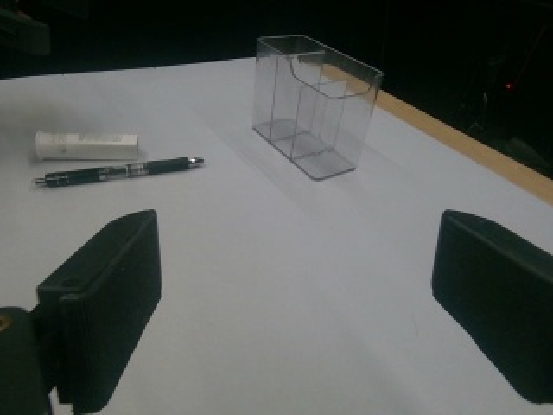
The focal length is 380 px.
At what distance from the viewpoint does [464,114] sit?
1.84m

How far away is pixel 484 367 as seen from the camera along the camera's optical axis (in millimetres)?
236

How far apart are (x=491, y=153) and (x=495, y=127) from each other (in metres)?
1.77

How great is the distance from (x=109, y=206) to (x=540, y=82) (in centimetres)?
213.6

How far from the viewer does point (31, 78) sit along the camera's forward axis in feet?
1.58

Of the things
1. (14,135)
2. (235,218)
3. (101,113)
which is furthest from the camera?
(101,113)

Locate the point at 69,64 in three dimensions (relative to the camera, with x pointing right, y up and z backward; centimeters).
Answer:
(-31.5, 21.8, -55.5)

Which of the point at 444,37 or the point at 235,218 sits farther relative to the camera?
the point at 444,37

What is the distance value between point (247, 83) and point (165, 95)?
131 mm

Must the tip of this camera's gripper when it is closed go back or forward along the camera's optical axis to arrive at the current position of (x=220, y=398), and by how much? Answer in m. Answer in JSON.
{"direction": "forward", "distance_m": 0.086}

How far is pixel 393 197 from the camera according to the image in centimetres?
36.8

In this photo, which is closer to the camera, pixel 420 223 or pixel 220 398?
pixel 220 398

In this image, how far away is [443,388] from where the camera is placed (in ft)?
0.73

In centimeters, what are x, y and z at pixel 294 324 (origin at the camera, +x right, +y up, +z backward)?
(1.1, -7.5, -24.2)

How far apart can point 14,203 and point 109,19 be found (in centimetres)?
40.0

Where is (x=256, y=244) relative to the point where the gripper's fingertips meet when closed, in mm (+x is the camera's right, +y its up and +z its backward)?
(-19, -23, -182)

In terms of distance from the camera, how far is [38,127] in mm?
392

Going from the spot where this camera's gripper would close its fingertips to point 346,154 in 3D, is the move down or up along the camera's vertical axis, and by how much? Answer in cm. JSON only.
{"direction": "up", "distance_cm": 5.9}

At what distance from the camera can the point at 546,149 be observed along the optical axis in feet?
5.90

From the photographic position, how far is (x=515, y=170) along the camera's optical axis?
48.4 cm

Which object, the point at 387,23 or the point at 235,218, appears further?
the point at 387,23

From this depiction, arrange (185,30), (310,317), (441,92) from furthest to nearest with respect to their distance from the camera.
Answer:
(441,92)
(185,30)
(310,317)

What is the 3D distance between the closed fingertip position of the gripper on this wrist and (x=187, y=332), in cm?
14.5

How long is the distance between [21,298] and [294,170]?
0.26 metres

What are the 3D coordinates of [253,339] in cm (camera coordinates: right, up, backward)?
(-1.4, -8.1, -22.9)

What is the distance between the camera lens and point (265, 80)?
394 millimetres

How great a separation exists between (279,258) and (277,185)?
9.6 centimetres
